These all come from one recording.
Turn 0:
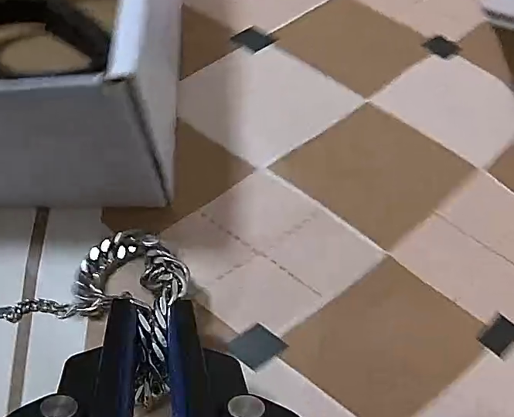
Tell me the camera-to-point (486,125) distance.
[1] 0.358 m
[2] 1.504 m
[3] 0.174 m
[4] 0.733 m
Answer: [3] 0.174 m
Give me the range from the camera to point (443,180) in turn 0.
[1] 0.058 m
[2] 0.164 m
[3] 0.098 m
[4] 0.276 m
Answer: [2] 0.164 m
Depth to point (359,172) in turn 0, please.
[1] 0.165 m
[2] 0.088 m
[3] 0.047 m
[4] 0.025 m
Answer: [1] 0.165 m
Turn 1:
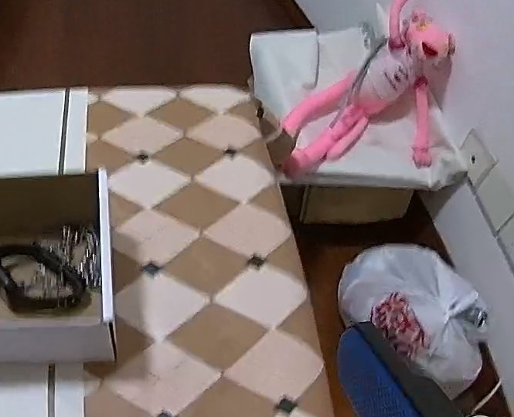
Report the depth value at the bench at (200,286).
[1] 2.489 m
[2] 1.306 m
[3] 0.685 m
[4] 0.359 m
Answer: [4] 0.359 m
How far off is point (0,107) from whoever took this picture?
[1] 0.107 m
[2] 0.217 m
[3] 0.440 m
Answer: [3] 0.440 m
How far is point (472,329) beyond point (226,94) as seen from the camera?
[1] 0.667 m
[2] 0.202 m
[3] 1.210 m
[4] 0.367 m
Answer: [2] 0.202 m
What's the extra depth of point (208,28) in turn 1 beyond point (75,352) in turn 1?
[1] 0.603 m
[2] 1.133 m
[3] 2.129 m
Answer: [2] 1.133 m
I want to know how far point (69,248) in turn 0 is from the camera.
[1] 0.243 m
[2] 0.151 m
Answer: [2] 0.151 m
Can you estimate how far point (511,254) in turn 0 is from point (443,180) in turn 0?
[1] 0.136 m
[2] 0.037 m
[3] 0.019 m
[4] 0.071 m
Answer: [2] 0.037 m
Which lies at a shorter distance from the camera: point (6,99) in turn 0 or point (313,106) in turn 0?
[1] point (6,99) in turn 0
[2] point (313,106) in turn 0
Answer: [1] point (6,99) in turn 0
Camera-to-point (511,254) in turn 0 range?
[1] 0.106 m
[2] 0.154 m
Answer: [2] 0.154 m
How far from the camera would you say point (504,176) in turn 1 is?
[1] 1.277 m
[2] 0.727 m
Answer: [2] 0.727 m
